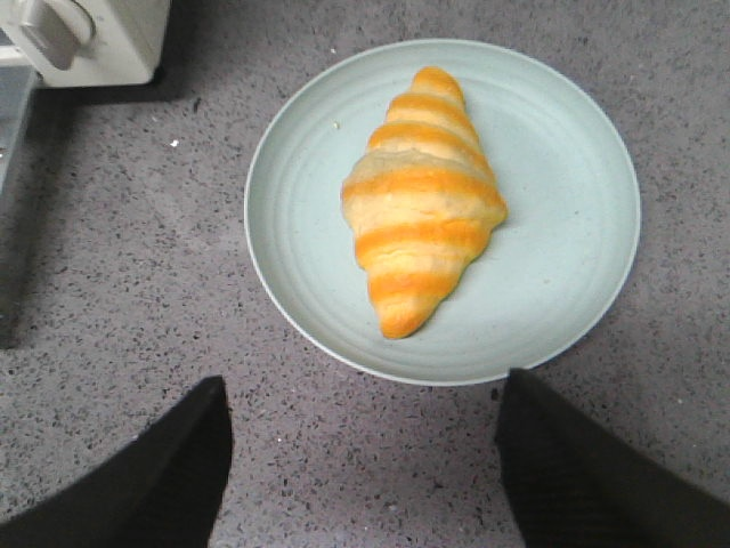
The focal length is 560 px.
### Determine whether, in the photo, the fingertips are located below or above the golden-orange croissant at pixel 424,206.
below

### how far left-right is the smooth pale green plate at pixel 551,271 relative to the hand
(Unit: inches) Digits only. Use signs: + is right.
4

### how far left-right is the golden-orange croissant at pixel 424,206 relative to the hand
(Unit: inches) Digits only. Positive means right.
1

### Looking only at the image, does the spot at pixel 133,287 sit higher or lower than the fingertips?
higher

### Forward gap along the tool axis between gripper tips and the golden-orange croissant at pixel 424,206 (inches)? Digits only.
6

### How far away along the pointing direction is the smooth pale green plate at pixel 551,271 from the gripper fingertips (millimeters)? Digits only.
174

